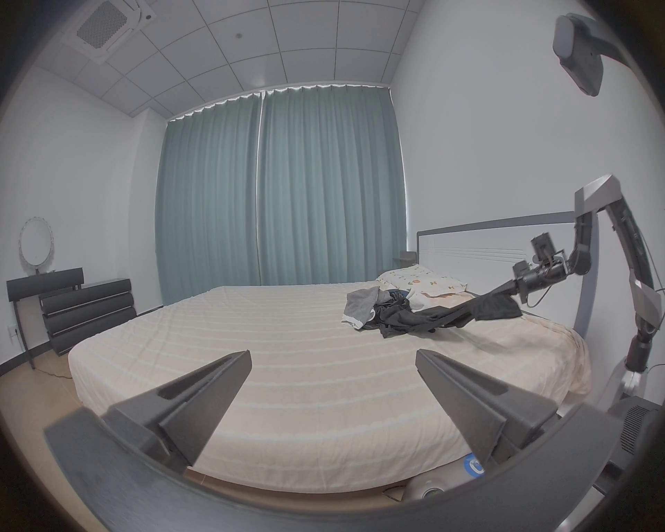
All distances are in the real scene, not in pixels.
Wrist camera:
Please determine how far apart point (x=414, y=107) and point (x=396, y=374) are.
7.2 feet
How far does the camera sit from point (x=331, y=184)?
6.3 feet
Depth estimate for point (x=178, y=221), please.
6.2 feet
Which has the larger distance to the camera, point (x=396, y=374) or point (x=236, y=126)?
Point (x=236, y=126)
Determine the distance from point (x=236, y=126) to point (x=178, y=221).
4.7 feet
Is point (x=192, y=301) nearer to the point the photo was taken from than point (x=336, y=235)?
Yes
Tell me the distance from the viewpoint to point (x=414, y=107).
4.4 feet
